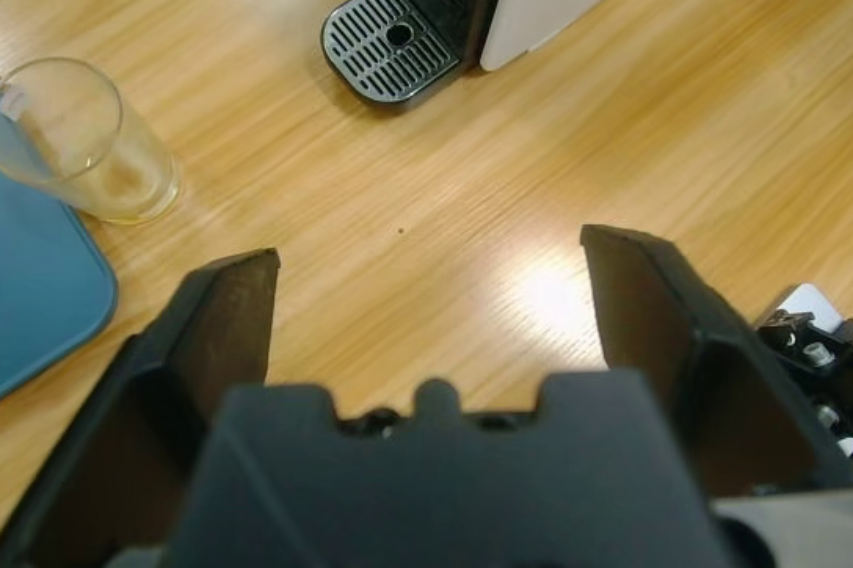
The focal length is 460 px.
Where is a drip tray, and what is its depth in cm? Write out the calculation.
Pixel: (386, 50)
Edges: (345, 3), (423, 95)
Span in pixels = √((423 − 345)² + (95 − 3)²) = 121 px
Physical span ≈ 8.6 cm
Distance from the camera = focal length × physical span / span in pixels = 460 × 8.6 / 121 = 32.7 cm
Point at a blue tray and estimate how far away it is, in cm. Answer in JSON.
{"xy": [13, 286], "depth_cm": 30.1}
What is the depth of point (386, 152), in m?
0.341
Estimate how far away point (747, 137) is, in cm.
36.9
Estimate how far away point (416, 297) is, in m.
0.325
